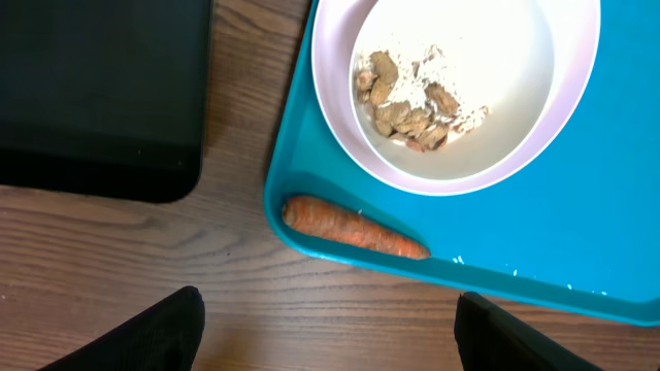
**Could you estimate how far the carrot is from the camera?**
23.1 cm

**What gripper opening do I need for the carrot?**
2.2 cm

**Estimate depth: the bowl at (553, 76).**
19.2 cm

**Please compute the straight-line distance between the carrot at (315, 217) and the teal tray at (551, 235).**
21.1 cm

